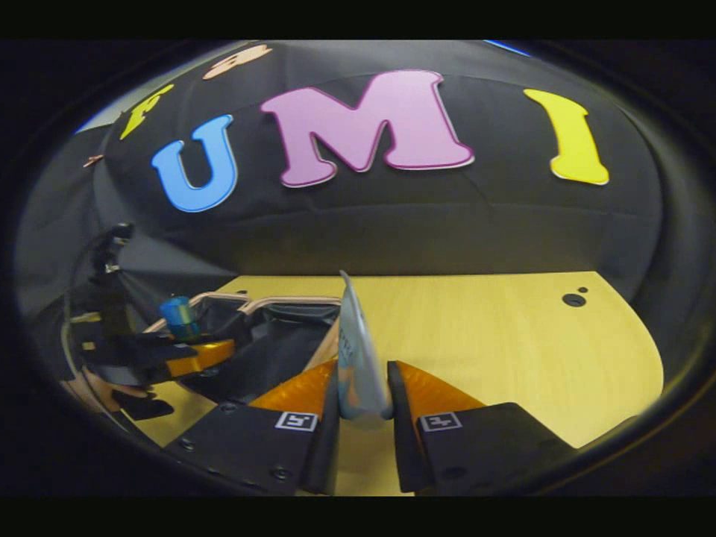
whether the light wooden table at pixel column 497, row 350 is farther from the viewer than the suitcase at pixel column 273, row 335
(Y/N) N
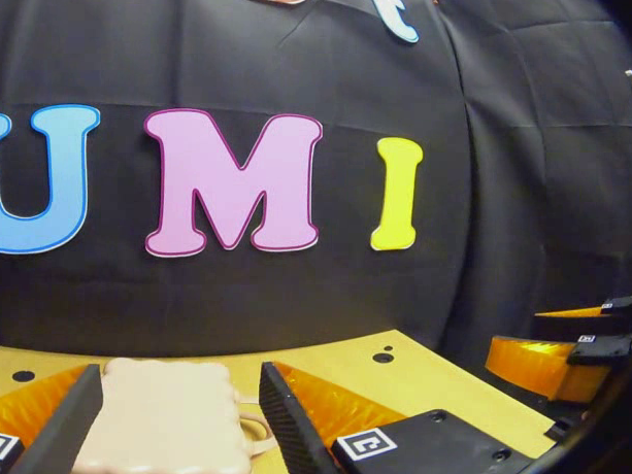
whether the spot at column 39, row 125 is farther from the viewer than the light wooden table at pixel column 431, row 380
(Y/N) N
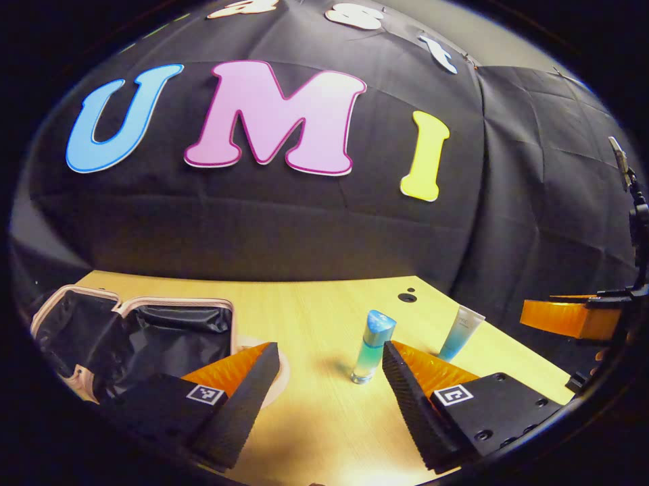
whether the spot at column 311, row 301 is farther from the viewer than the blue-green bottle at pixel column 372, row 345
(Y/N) Y
